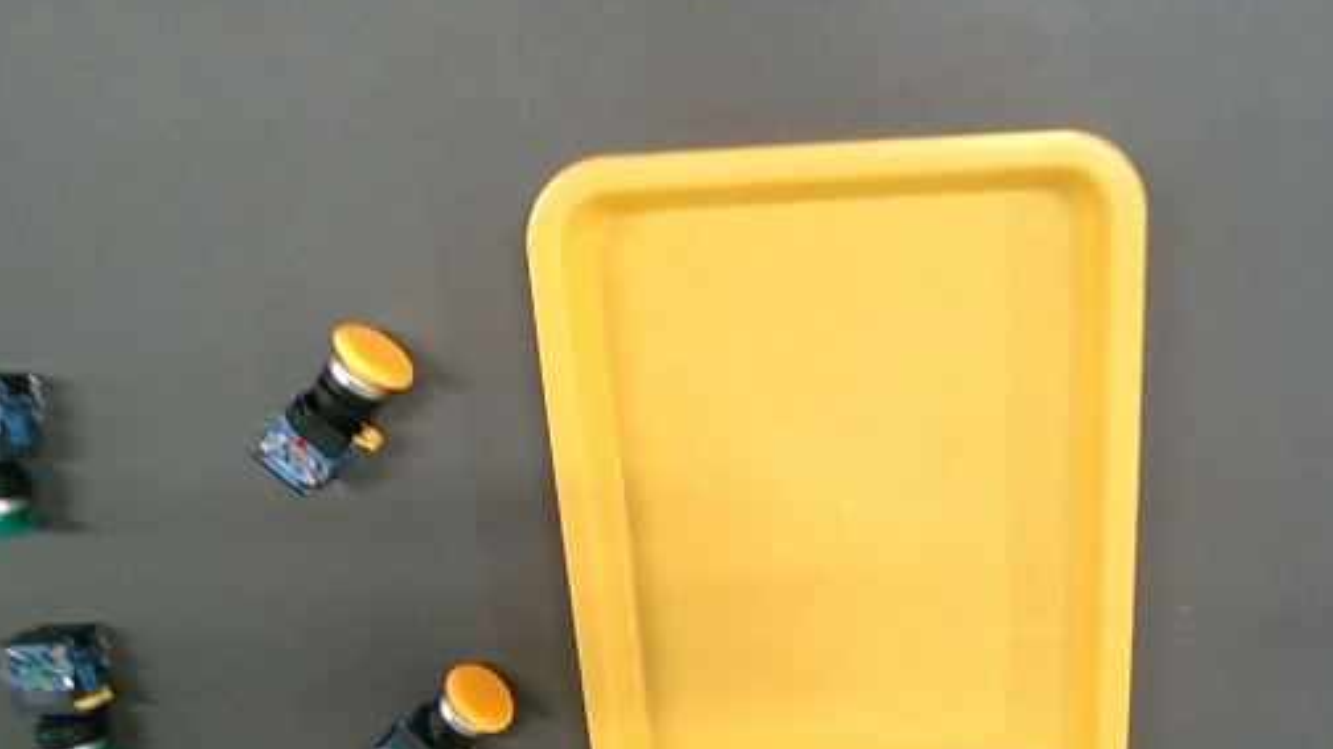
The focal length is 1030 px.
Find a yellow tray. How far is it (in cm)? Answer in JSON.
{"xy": [852, 480], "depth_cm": 49.6}
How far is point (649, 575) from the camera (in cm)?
51.3
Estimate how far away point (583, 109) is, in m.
0.45
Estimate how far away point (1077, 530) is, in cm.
49.8
